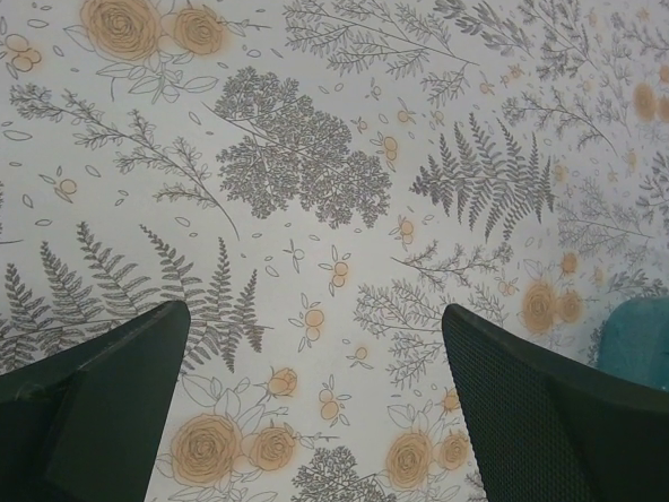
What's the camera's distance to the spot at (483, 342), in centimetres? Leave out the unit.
11.4
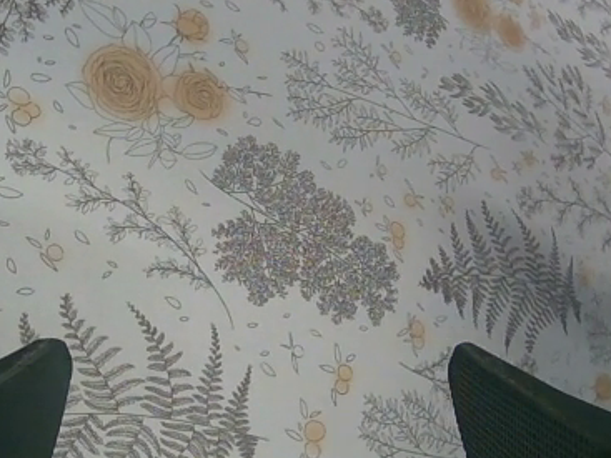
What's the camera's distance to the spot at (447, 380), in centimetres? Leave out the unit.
38.9
